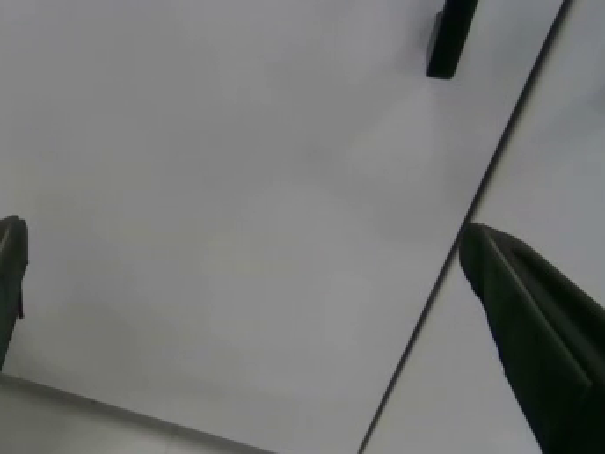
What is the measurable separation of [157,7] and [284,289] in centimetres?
20.4

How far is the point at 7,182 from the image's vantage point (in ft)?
1.283

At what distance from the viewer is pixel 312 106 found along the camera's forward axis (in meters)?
0.292

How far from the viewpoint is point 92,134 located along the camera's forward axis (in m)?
0.336

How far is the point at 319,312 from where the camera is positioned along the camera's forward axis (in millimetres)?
409

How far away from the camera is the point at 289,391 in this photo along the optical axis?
502 mm

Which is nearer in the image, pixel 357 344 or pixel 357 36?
pixel 357 36

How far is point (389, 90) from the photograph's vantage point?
0.910 feet

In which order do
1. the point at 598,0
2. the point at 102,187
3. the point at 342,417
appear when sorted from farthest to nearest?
the point at 342,417, the point at 102,187, the point at 598,0

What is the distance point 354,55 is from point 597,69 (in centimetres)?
9.7

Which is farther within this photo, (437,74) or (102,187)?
(102,187)

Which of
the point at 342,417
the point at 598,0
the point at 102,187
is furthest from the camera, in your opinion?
the point at 342,417

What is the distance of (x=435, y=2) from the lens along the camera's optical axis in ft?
0.801

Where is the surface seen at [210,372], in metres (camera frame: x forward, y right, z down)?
(0.513, -0.084, 0.132)

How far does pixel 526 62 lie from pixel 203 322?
0.988 ft

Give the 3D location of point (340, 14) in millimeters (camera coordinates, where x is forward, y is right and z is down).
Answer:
(258, 15, -91)

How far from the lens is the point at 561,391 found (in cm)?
9.6

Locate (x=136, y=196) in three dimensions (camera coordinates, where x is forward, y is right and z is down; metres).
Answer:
(0.374, -0.111, -0.021)

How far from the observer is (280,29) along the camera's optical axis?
26.6 cm

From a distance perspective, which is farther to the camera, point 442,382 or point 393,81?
point 442,382

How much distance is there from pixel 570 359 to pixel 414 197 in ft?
0.750

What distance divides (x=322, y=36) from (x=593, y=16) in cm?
10.3

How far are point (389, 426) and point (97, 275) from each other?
0.277m
